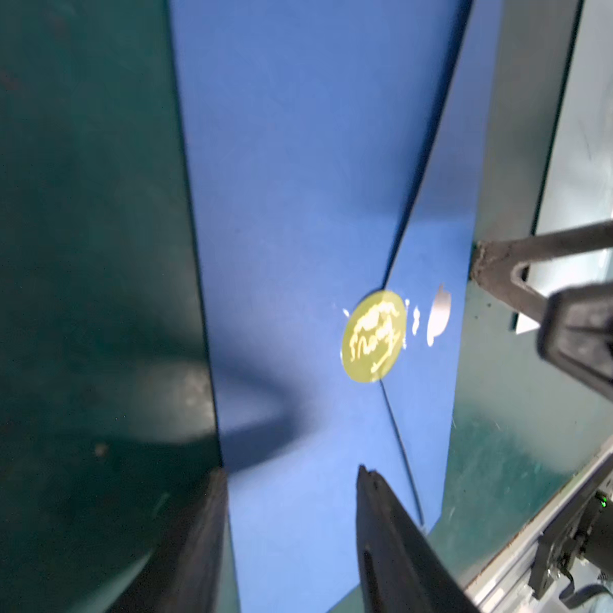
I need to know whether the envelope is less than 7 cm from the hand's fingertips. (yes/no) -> No.
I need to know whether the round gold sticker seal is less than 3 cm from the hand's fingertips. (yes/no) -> No.
